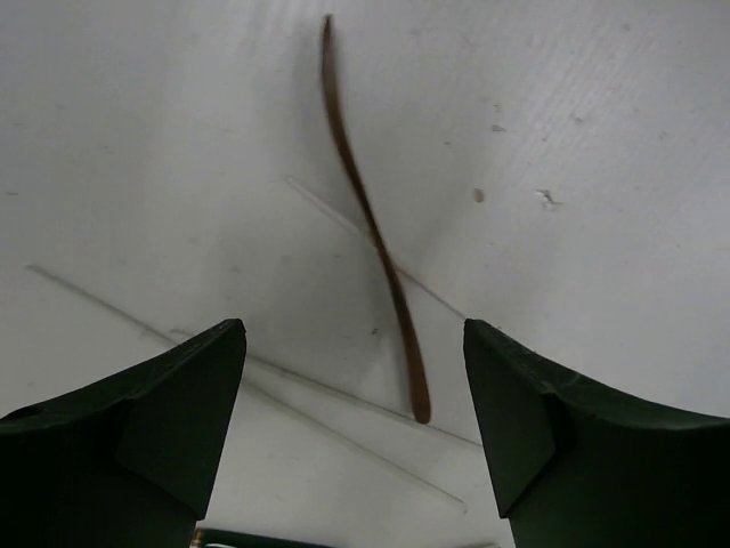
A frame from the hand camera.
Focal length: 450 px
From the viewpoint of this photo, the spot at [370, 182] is 16.5 cm away.
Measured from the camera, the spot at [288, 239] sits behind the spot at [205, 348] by 5.8 cm.
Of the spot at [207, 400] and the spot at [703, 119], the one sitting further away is the spot at [703, 119].
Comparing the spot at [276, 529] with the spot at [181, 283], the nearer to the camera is the spot at [181, 283].
